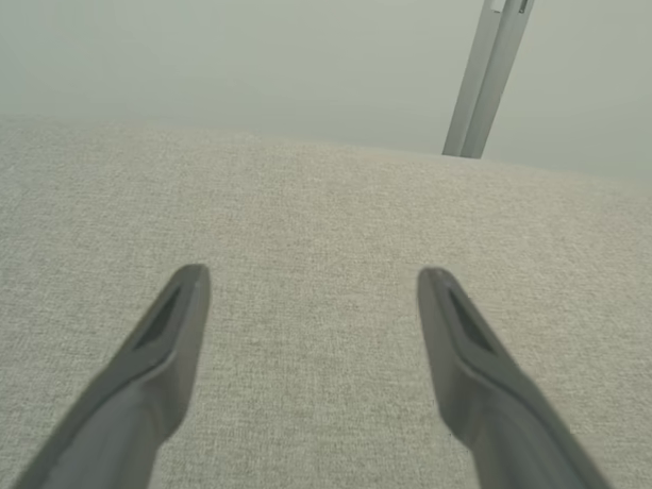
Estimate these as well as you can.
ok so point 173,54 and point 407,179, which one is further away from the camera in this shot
Point 173,54.
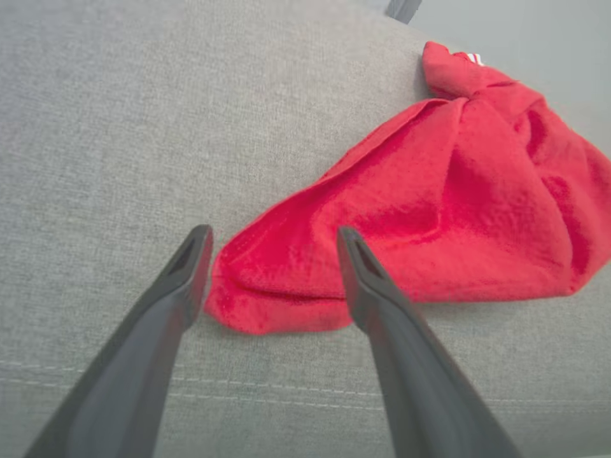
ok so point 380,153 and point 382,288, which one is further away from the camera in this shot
Point 380,153.
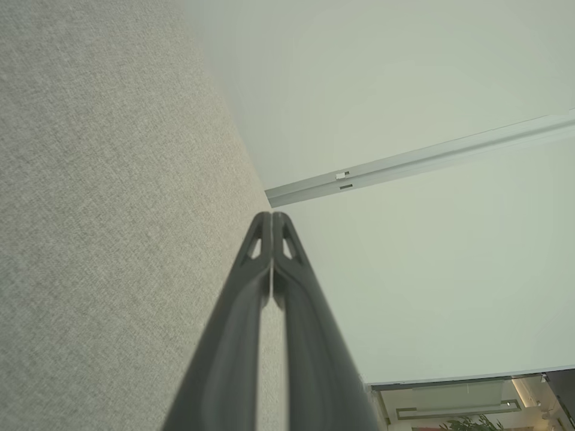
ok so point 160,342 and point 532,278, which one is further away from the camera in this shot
Point 532,278.
